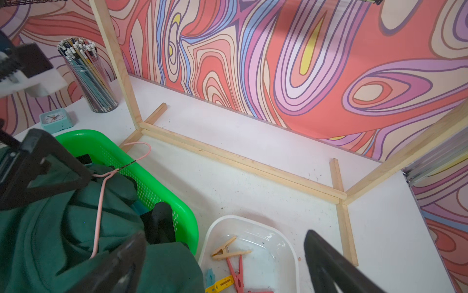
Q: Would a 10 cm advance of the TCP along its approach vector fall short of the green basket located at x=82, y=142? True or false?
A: True
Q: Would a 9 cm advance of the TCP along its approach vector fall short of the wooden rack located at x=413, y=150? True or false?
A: True
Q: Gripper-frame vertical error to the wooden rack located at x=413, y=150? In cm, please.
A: 4.1 down
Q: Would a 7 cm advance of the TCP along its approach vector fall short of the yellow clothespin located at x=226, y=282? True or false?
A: True
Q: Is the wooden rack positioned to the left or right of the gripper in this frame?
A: right
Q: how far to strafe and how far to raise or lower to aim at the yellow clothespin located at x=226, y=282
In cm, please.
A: 0.4 to the left and 24.9 down
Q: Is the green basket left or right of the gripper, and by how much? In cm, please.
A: 33.8 to the left
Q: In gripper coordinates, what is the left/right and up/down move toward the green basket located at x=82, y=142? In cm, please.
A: 33.8 to the left and 7.3 down
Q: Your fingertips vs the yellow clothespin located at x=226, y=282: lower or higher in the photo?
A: Higher
